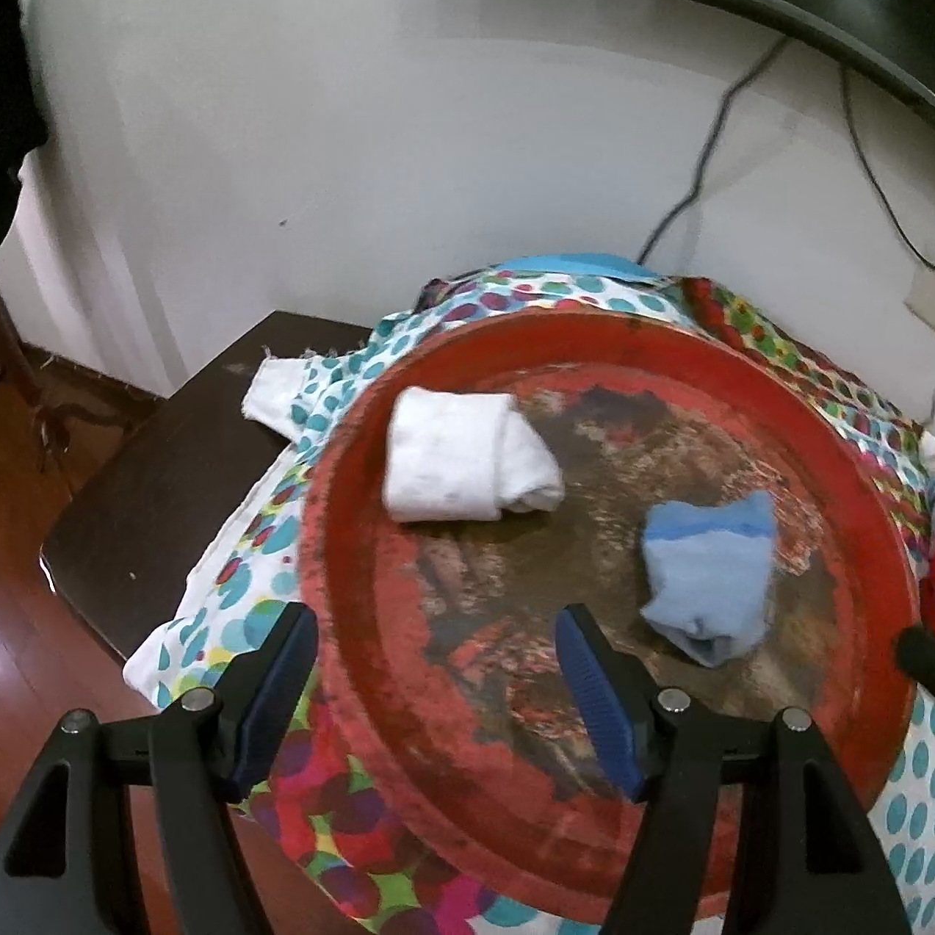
Counting objects from the left edge of the photo, would the white rolled sock at (x=468, y=457) be counted before the light blue rolled sock at (x=711, y=575)? yes
Which way, leftward or rightward in the camera's view, must the light blue rolled sock at (x=711, y=575) be slid to knock into the white rolled sock at (x=468, y=457)? leftward
